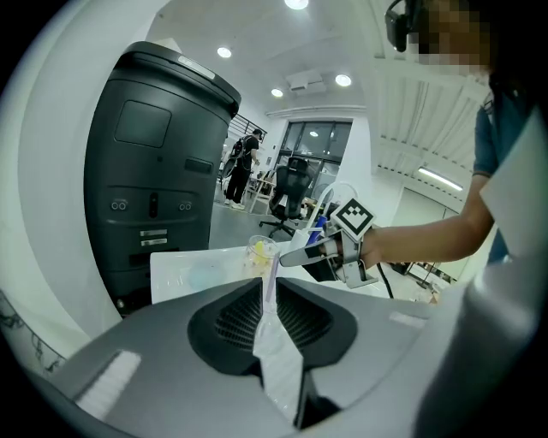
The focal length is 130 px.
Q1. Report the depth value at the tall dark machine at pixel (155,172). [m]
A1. 0.32 m

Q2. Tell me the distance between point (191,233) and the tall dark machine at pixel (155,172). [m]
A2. 0.29 m

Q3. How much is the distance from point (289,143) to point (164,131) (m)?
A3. 6.71 m

